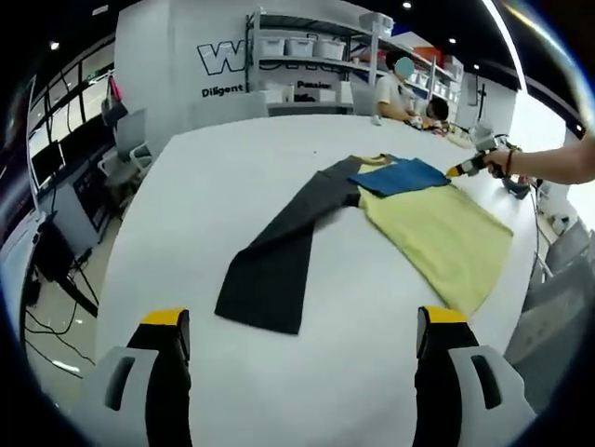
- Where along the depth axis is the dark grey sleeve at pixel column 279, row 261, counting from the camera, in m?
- Roughly 0.231 m
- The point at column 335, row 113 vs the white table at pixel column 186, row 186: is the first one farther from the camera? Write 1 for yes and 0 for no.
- 1
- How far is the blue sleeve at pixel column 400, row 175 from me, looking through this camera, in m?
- Roughly 0.421 m
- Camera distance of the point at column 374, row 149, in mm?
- Roughly 570 mm
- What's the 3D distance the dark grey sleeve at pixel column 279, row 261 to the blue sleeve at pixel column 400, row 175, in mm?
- Roughly 360 mm
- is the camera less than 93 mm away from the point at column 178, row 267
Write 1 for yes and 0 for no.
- 0
